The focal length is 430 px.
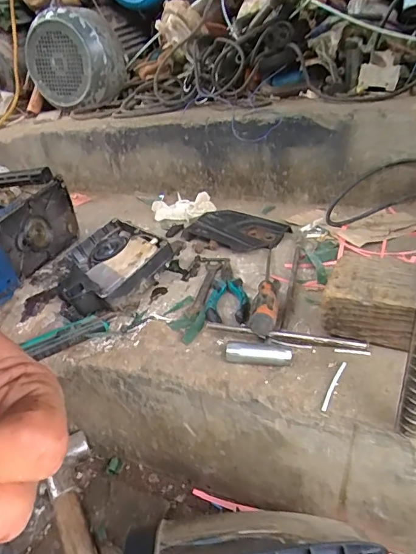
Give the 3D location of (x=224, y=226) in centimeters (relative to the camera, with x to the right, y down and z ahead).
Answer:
(2.9, -9.0, 76.9)

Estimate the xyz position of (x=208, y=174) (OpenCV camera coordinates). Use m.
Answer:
(0.001, -0.232, 0.968)

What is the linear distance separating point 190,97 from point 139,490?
0.857 metres

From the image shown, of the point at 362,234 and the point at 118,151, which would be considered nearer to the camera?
the point at 362,234

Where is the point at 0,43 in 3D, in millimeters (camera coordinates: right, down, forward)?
(-676, -763, 1405)

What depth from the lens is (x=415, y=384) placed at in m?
0.330

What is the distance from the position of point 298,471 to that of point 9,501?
1.251ft

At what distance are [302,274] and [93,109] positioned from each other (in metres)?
0.901

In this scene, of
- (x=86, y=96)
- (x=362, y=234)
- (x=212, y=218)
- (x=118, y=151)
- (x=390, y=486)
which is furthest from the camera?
(x=86, y=96)

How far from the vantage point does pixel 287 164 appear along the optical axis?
87.8 cm

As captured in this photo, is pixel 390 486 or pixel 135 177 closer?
pixel 390 486

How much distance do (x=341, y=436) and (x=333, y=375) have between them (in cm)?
5.8

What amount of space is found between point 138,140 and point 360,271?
711 millimetres

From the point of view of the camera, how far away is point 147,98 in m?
1.119

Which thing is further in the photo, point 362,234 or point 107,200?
point 107,200

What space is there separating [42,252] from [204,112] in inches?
20.26

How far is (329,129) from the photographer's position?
2.627 feet

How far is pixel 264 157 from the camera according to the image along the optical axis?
2.940 ft

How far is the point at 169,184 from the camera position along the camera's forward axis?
3.379 ft

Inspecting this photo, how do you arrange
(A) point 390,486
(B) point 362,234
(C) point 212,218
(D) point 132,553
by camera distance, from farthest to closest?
(C) point 212,218 → (B) point 362,234 → (A) point 390,486 → (D) point 132,553

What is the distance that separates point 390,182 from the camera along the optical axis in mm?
800

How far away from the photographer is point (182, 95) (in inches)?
41.89

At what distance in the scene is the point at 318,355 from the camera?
1.557 ft
